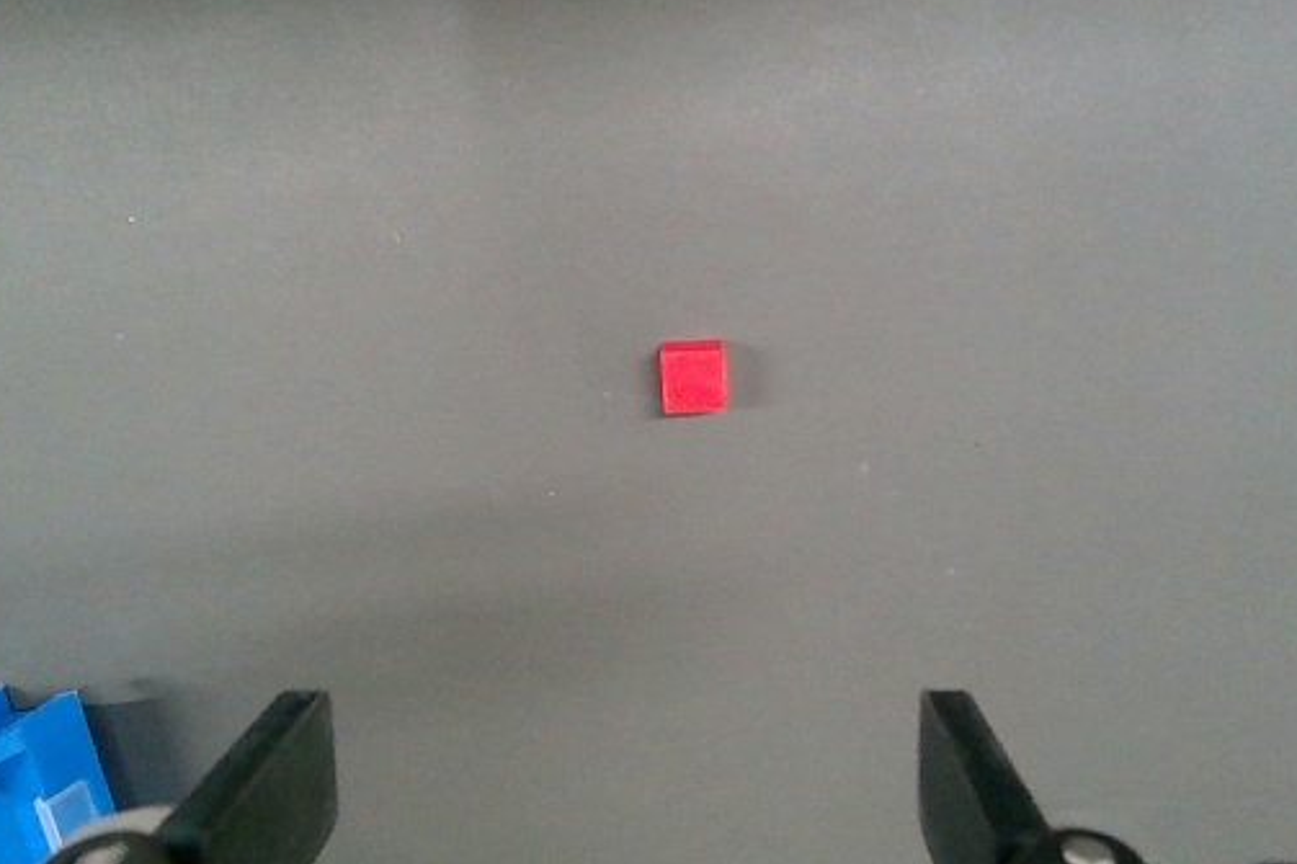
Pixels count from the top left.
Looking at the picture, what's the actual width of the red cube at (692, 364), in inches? Around 1.5 in across.
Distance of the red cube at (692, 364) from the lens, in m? Roughly 0.578 m.
